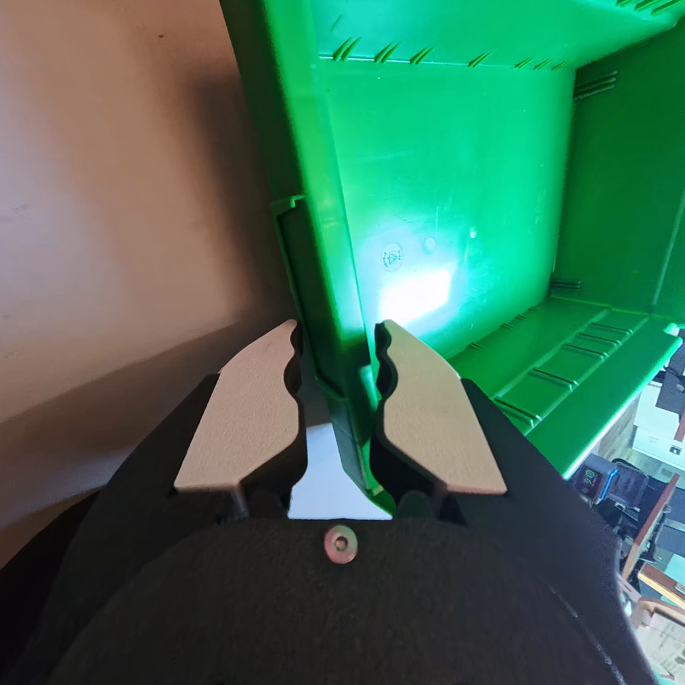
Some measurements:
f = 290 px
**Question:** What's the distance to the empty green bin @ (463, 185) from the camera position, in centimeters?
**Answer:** 18.7 centimeters.

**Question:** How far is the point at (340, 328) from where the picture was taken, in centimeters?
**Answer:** 11.1 centimeters.

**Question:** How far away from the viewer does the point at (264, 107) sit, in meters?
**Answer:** 0.090 meters.

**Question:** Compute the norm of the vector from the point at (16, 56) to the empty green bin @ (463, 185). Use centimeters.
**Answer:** 20.2 centimeters.

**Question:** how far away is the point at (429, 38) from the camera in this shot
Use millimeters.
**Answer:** 129 millimeters.

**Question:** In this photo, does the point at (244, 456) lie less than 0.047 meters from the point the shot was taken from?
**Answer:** No.

